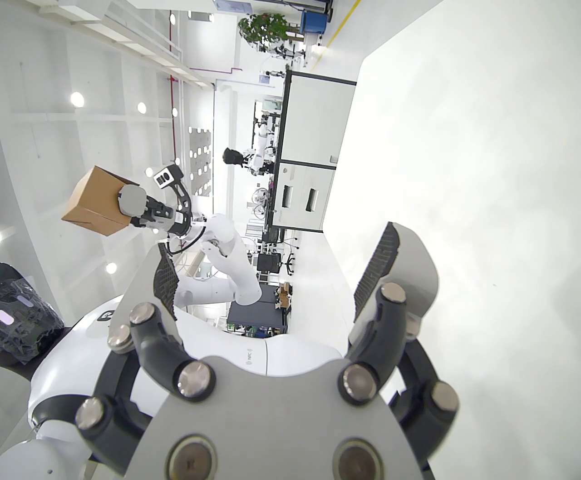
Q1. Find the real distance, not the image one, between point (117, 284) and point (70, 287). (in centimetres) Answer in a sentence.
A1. The vector from point (117, 284) to point (70, 287) has a length of 115.8 centimetres.

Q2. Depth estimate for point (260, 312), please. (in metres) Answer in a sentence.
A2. Point (260, 312) sits 5.588 metres from the camera.

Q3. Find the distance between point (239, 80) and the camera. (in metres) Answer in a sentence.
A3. Along the camera's viewing axis, point (239, 80) is 6.255 metres out.

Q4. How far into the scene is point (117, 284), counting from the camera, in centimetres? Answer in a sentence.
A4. In this image, the depth of point (117, 284) is roughly 489.3 centimetres.

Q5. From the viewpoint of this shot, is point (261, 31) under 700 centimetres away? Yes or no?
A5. yes

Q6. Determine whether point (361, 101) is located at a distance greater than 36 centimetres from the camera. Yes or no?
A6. yes

